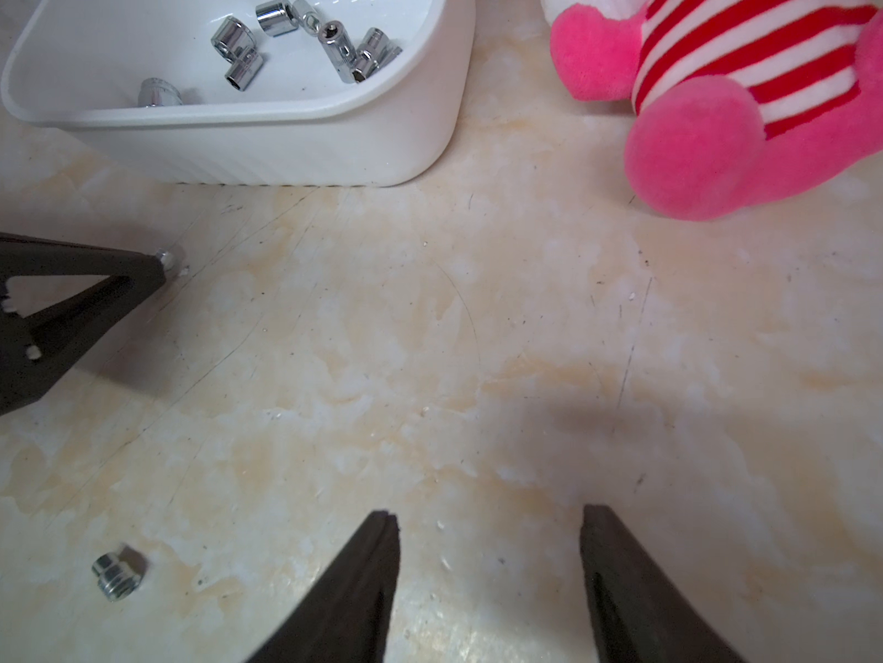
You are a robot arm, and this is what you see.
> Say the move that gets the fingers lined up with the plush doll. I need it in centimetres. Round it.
8 cm right and 9 cm up to line up with the plush doll.
